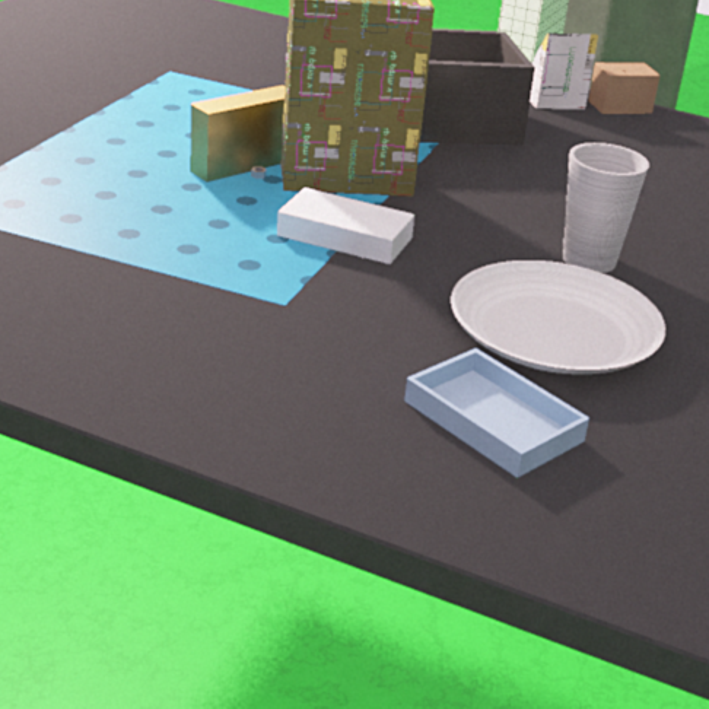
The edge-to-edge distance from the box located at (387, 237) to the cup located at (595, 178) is 5.3 inches.
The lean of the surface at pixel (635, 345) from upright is 61 degrees.
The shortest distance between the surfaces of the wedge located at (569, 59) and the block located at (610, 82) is 0.6 inches.
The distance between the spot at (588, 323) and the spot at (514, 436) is 7.4 inches.
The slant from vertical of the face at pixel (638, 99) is 0 degrees.
